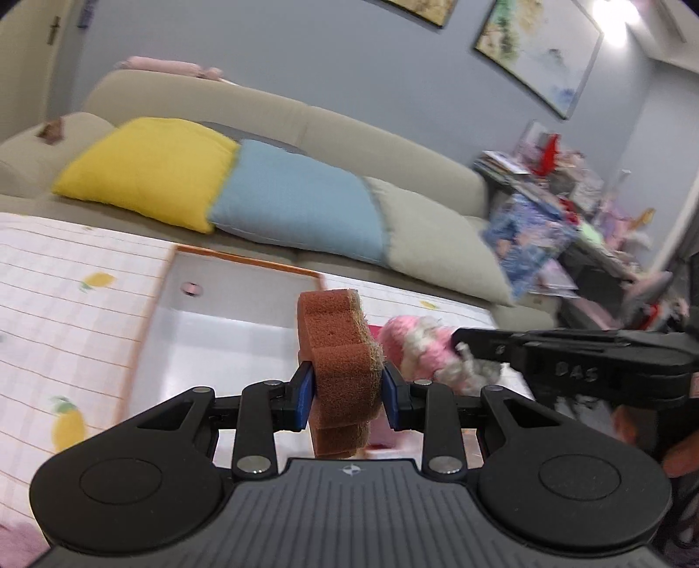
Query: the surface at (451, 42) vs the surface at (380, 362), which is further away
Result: the surface at (451, 42)
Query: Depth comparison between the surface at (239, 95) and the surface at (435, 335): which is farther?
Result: the surface at (239, 95)
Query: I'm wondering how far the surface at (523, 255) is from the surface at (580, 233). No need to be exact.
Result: 60 cm
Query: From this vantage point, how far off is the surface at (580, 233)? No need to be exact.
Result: 124 cm
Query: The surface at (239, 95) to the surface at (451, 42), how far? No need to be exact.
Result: 102 cm
